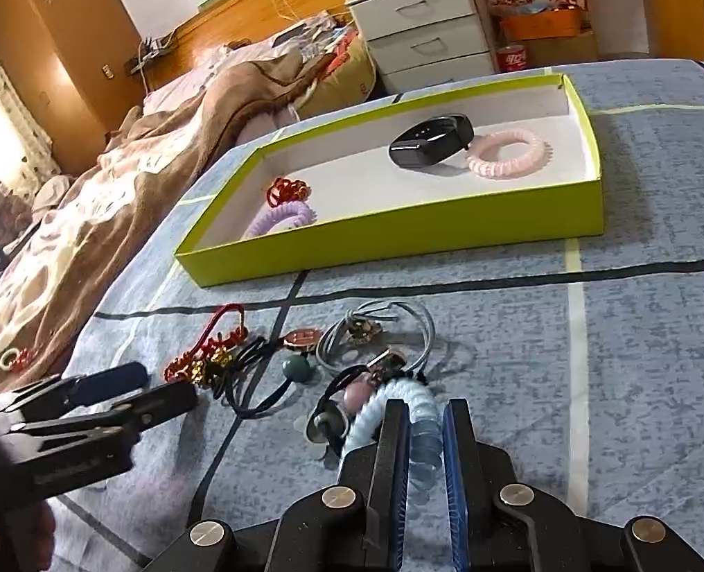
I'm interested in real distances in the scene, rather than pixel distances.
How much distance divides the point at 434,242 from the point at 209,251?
0.15 metres

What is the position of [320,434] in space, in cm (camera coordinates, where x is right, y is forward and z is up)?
(-1.4, 16.6, -6.0)

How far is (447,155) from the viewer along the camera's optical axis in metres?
0.26

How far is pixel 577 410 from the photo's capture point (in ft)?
0.43

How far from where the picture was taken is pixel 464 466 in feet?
0.26

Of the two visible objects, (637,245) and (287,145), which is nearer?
(637,245)

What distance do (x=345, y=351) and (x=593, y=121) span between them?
0.23 meters

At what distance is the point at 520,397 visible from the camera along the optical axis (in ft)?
0.48

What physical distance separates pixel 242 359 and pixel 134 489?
99 mm

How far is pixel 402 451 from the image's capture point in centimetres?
9.2

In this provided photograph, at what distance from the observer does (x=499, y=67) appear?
4.204 ft

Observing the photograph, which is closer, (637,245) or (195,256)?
(637,245)

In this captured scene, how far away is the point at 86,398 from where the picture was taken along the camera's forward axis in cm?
22.9

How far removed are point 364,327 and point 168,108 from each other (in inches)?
78.03

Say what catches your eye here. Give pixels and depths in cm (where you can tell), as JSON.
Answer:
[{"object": "pink clip", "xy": [359, 390]}, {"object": "green box", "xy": [396, 243], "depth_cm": 22.2}, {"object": "pale blue coil hair tie", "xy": [424, 410]}]

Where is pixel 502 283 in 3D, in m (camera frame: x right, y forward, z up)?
(0.069, 0.187, 0.001)

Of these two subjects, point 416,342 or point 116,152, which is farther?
point 116,152

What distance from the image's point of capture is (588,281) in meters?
0.17
